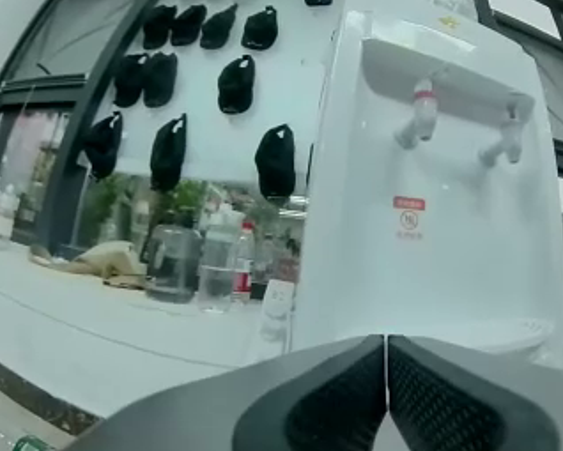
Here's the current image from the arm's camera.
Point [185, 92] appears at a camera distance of 104.2 centimeters.
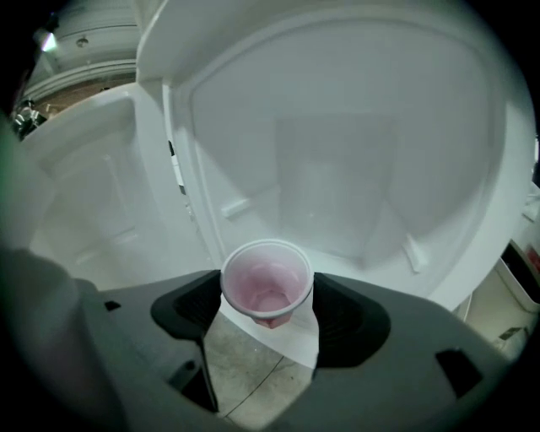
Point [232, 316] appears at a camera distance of 21.0 centimeters.
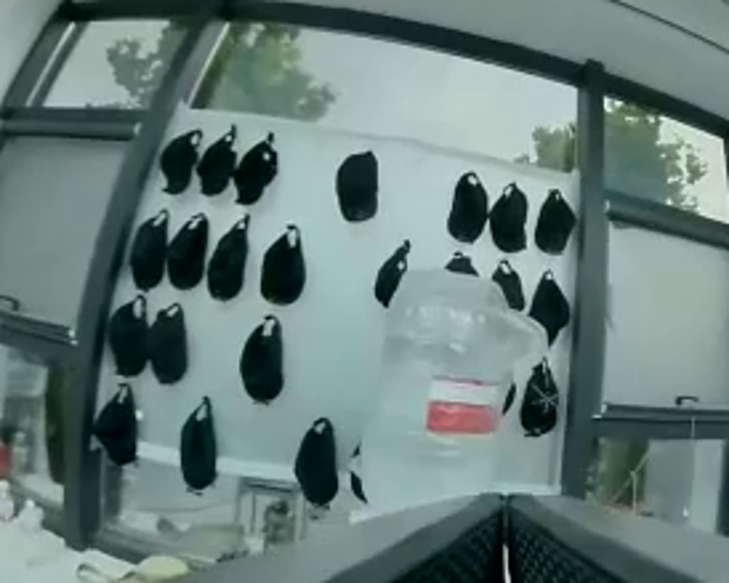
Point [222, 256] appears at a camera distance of 140.0 centimeters.
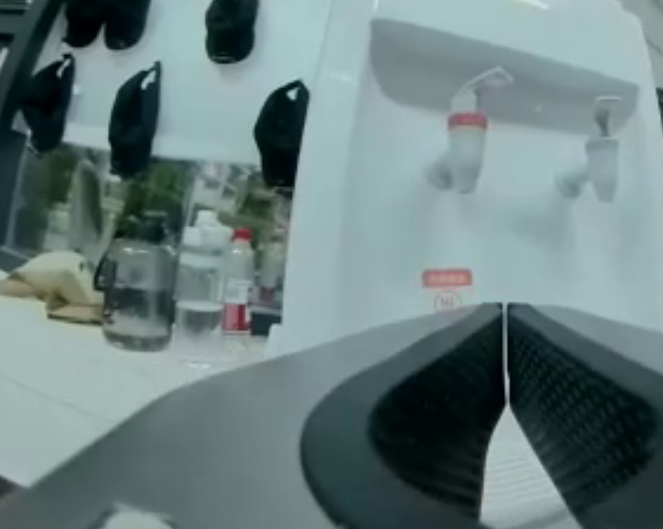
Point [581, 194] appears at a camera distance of 23.4 centimeters.
